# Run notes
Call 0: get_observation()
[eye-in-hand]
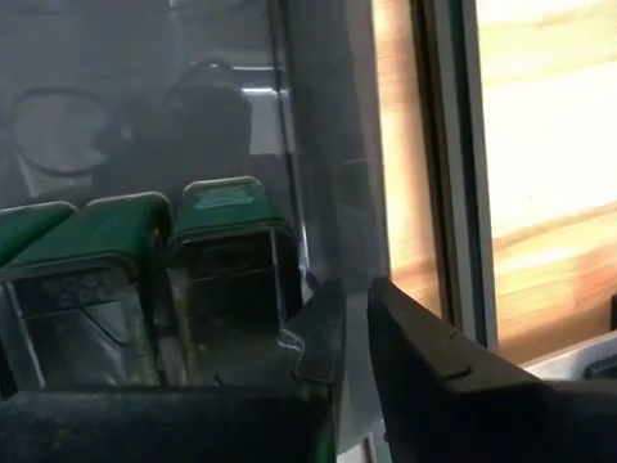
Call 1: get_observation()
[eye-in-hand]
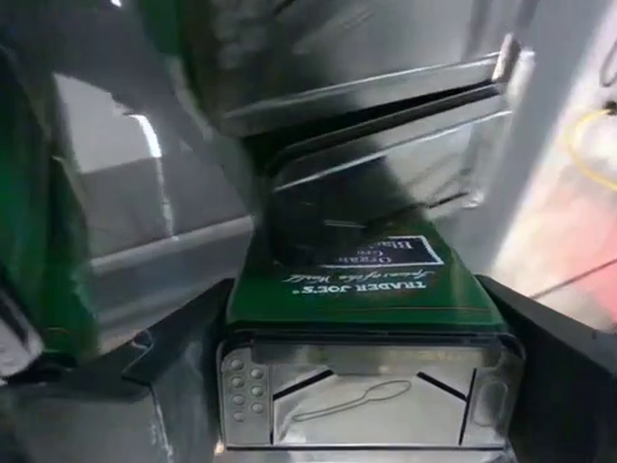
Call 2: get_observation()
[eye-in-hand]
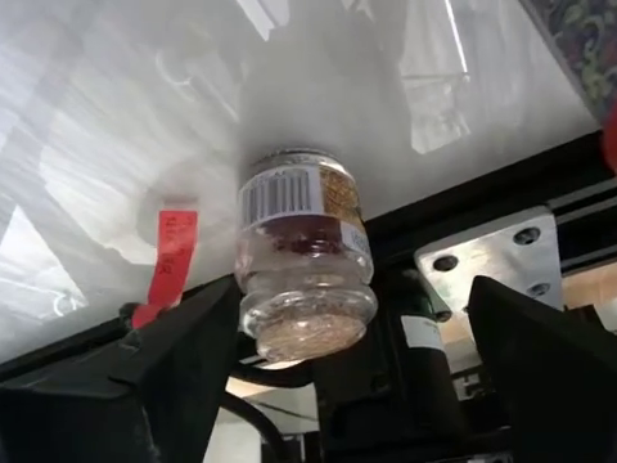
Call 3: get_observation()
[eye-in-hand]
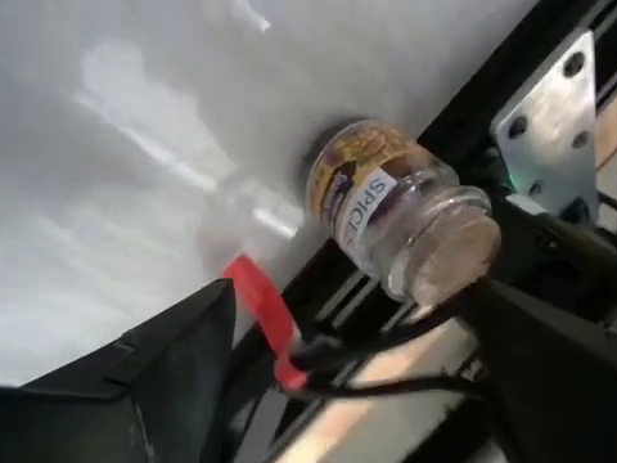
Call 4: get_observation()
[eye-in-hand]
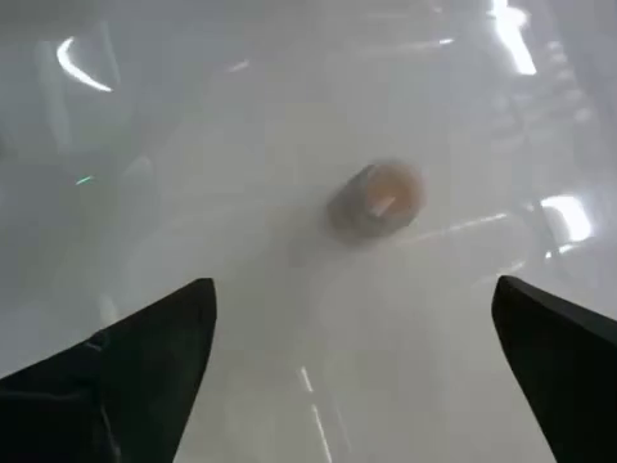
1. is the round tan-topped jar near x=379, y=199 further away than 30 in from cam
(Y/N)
N.
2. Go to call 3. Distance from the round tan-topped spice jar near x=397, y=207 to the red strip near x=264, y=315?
Around 2.2 in.
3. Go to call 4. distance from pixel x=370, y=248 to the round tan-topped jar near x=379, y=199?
Around 1.4 in.
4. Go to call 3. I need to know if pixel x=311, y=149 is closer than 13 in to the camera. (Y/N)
Y.
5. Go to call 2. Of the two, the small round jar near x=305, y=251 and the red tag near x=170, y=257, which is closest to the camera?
The small round jar.
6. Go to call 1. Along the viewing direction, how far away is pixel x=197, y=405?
Around 3.0 in.
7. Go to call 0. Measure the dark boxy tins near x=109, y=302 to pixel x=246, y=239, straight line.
Around 1.4 in.
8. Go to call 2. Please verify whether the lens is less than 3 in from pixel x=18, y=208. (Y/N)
N.
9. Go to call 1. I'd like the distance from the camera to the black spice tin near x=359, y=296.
Around 3.2 in.
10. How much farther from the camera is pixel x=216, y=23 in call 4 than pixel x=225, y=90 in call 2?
6.4 in.
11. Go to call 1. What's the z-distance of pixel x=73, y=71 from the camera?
Around 4.6 in.
